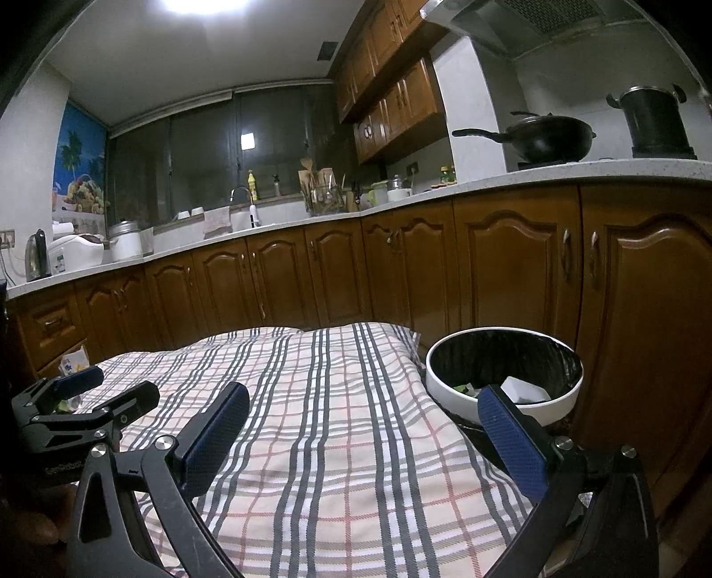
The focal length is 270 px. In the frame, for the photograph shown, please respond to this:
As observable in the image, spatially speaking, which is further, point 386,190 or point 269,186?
point 269,186

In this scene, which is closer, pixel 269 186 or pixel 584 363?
pixel 584 363

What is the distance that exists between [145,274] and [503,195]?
180.9 centimetres

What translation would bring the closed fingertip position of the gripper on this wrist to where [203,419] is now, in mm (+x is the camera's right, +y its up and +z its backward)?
(-53, -1, 55)

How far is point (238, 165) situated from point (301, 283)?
127.5 cm

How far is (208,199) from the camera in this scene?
188.3 cm

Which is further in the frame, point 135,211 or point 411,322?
point 135,211

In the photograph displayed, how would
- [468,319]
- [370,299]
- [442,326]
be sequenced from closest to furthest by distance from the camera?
1. [468,319]
2. [442,326]
3. [370,299]

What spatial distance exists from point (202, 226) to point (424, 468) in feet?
7.17

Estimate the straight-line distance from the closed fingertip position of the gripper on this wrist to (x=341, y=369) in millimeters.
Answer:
269

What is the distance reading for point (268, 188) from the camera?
6.437ft

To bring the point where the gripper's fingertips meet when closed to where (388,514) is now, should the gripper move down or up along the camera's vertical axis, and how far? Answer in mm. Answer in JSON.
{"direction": "down", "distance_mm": 116}

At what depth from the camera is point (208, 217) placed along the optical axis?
5.830 feet

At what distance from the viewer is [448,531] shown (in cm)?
12.9

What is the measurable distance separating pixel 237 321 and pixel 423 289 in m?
1.08

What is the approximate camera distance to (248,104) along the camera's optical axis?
1803 mm

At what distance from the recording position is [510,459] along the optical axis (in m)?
0.07

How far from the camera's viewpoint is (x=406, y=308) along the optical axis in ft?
4.30

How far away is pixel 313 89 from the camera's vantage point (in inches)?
76.14

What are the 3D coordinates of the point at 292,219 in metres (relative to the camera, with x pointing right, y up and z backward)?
(-0.518, 0.650, -1.951)

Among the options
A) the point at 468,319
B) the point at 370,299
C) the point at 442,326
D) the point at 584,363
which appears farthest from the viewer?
the point at 370,299

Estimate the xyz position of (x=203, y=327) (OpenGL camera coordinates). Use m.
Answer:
(-0.948, -0.127, -1.460)

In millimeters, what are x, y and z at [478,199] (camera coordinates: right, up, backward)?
(331, 299, -685)

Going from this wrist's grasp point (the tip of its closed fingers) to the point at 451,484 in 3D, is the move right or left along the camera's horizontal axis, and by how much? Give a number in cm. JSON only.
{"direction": "right", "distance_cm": 6.6}

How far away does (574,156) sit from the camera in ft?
1.82

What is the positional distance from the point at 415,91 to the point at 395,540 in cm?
168.5

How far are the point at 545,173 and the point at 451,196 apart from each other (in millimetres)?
379
